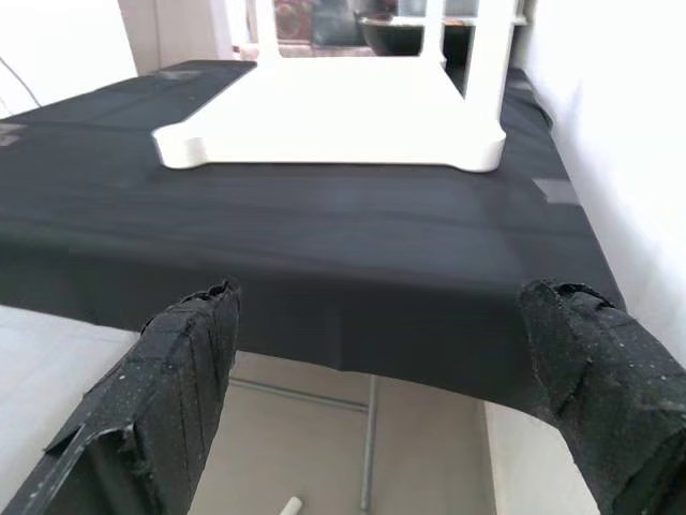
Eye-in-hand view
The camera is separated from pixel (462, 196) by 41.4 cm.
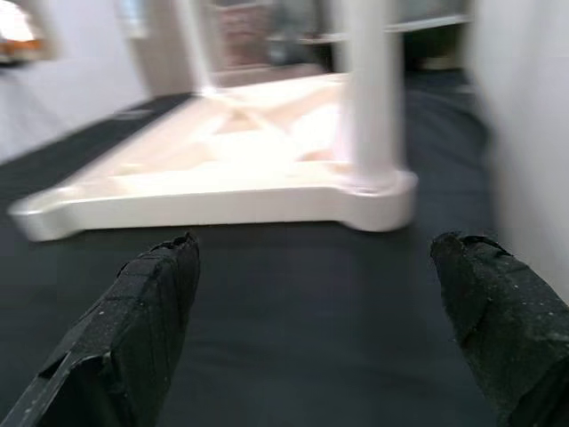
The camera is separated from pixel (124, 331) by 6.3 cm.
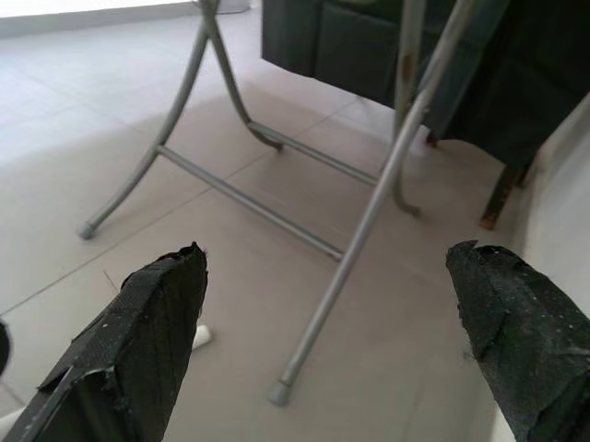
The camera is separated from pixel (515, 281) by 7.6 cm.
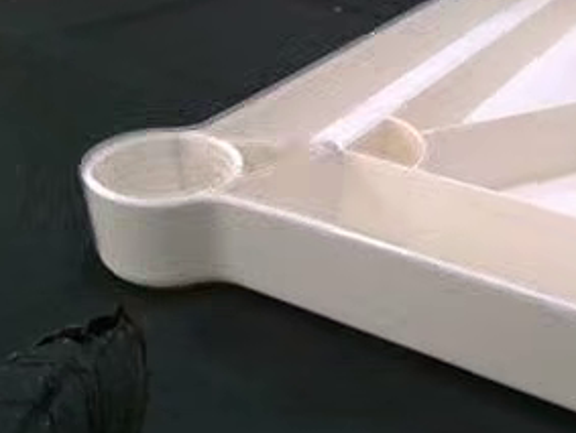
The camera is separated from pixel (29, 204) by 34.0 cm.
